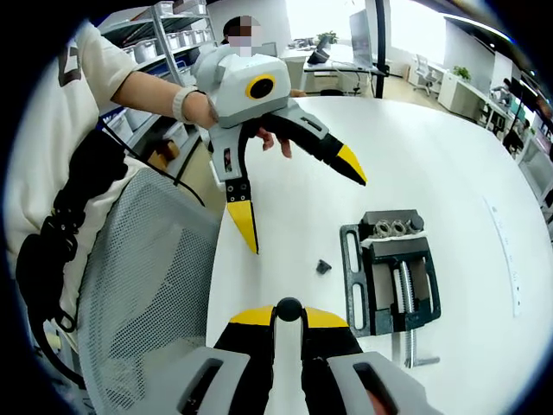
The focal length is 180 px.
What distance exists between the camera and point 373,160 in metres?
0.32

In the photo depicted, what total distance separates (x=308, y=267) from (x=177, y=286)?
0.647 feet

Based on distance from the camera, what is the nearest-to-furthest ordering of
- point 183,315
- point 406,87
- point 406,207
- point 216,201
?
point 183,315 → point 406,207 → point 216,201 → point 406,87

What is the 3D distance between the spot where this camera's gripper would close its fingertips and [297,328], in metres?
0.10

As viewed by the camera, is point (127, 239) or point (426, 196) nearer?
point (127, 239)

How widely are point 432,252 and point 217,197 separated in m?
1.33

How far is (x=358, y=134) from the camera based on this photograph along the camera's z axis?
1.219ft

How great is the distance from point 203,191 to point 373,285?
4.695 feet

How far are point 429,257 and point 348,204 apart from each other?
153mm

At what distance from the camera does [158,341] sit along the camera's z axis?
0.557ft

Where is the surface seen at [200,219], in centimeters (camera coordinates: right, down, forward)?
(-13.4, 0.0, 27.4)

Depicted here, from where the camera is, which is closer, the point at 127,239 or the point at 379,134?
the point at 127,239

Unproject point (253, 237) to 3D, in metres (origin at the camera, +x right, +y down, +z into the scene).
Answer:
(-0.026, 0.016, 0.156)

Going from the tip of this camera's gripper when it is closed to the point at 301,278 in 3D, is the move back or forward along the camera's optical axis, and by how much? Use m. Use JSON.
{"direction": "forward", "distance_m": 0.101}

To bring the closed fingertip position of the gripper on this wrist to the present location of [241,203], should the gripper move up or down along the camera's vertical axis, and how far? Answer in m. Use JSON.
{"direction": "up", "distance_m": 0.075}

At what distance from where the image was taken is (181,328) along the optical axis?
20.9 centimetres

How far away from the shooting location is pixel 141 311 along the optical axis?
0.554 ft

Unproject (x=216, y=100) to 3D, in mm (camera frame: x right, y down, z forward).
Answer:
(-60, -104, 129)

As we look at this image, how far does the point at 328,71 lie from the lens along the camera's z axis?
476 mm

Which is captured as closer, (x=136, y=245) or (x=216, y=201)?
(x=136, y=245)

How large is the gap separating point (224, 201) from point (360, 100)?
1.08 metres

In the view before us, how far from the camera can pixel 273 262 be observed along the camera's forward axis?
0.802ft

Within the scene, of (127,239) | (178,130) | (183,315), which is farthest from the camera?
(178,130)

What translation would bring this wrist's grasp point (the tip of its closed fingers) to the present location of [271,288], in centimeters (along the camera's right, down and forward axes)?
(-2.0, 2.8, 10.0)

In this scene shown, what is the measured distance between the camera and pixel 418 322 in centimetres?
13.2

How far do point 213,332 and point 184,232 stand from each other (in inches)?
6.19

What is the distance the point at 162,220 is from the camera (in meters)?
0.23
